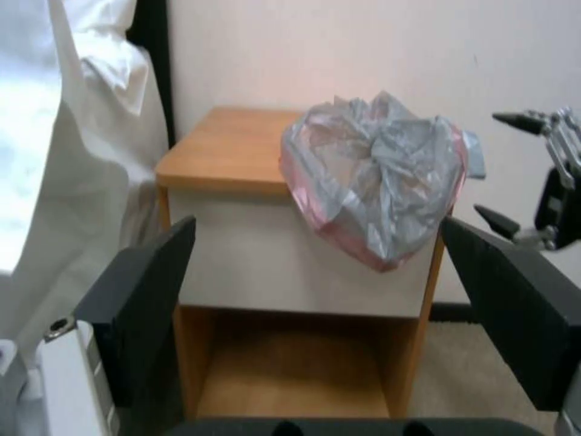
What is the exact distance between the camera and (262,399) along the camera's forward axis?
579 mm

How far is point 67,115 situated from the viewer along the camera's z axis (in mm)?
168

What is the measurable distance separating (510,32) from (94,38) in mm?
767

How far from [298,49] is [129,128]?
36.4 cm

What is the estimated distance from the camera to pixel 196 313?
534 millimetres

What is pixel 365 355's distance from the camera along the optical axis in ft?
2.182

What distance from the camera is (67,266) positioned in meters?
0.234

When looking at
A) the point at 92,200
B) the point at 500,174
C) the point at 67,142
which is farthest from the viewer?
the point at 500,174

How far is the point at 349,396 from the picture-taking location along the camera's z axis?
1.946 feet

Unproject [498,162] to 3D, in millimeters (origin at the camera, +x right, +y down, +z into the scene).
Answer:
(495, -97, 696)

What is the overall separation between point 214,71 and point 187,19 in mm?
92

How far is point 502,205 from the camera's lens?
2.407ft

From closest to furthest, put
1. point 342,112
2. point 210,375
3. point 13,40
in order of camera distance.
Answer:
1. point 13,40
2. point 342,112
3. point 210,375

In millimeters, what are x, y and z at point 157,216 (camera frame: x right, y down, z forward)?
(-241, -1, 527)

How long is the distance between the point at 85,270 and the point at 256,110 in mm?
474

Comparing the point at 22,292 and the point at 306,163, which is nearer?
the point at 22,292

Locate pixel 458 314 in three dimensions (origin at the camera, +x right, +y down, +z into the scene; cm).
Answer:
(48.0, 21.0, 84.0)

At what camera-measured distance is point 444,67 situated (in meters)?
0.633

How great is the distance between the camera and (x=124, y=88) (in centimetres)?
41.3

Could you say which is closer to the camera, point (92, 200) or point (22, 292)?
point (22, 292)

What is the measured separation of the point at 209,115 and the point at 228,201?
11.02 inches

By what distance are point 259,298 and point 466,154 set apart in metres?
0.310

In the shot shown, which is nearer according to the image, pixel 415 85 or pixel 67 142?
pixel 67 142
